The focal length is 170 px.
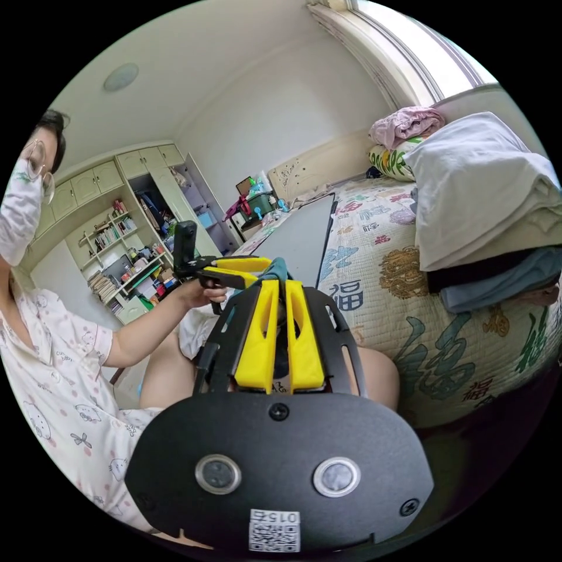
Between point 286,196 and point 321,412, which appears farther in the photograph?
point 286,196

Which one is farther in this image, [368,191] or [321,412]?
[368,191]

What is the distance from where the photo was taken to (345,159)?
97.82 inches

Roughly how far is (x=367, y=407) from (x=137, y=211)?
477.0 cm

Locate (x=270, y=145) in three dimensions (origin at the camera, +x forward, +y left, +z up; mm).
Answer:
(2806, 180, 3015)

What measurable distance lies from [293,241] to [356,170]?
8.947 feet

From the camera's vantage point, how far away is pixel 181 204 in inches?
143.45

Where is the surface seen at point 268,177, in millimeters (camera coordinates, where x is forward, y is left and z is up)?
(3300, 217, 2474)

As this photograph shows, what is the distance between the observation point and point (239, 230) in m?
3.784

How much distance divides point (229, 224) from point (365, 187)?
3.158 meters

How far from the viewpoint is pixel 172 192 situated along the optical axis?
3.393m

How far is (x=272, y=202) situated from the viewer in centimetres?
341.2

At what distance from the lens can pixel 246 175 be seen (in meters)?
3.399

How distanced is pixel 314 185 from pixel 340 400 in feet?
12.258

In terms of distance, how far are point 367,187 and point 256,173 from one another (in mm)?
2632

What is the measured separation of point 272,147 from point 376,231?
345.2 centimetres

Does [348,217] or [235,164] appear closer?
[348,217]

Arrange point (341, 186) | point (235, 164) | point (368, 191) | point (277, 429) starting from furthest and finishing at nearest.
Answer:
1. point (235, 164)
2. point (341, 186)
3. point (368, 191)
4. point (277, 429)

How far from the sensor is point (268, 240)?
150.1 centimetres

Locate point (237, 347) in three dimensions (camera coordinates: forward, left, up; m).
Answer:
(0.071, 0.019, -0.028)

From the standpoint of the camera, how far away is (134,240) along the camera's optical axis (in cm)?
325.4

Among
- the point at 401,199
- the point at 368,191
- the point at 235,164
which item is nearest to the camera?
the point at 401,199

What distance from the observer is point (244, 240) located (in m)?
3.995
